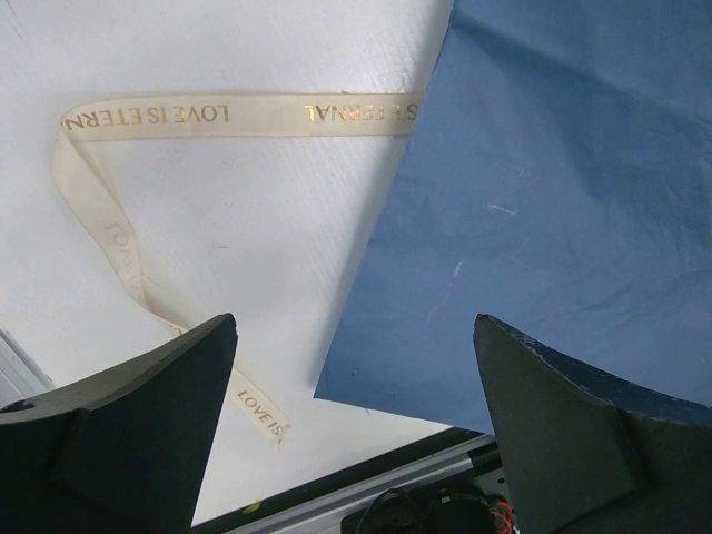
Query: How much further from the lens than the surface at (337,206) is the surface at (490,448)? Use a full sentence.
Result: The distance from the camera to the surface at (490,448) minus the distance to the surface at (337,206) comes out to 3.0 in.
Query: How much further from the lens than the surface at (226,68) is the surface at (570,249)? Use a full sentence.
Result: The distance from the camera to the surface at (570,249) minus the distance to the surface at (226,68) comes out to 2.0 in.
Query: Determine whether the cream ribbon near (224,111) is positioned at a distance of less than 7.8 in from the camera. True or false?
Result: false
